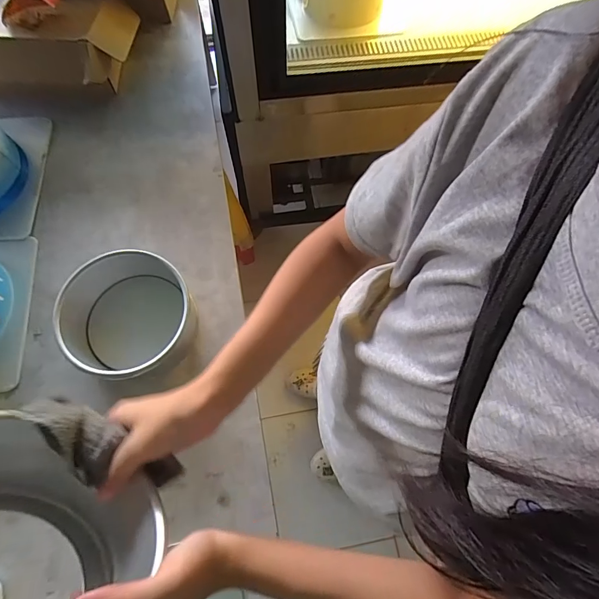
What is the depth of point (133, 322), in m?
0.55
